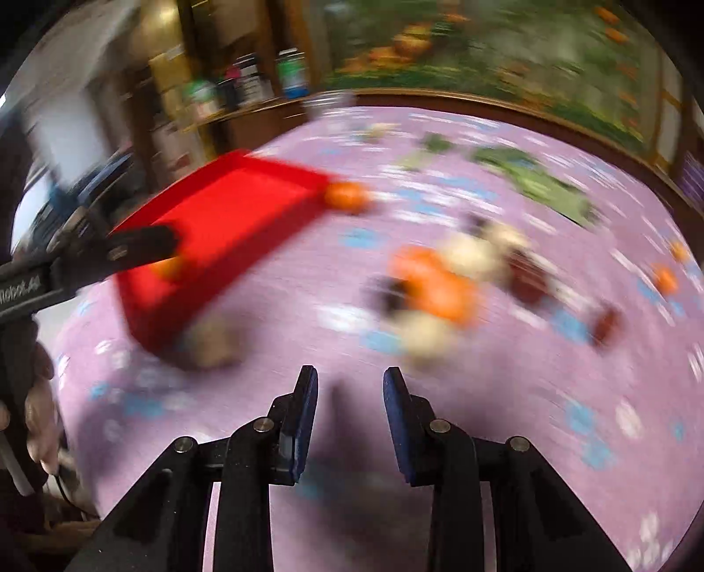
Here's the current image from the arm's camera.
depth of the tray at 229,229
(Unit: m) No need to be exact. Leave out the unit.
0.26
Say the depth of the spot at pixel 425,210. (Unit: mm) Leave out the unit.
242
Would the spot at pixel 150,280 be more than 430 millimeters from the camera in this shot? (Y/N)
N.
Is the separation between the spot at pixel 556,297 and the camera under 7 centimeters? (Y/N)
N.
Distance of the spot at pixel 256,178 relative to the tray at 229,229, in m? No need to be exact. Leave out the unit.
0.12
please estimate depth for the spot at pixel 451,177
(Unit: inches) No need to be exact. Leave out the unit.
11
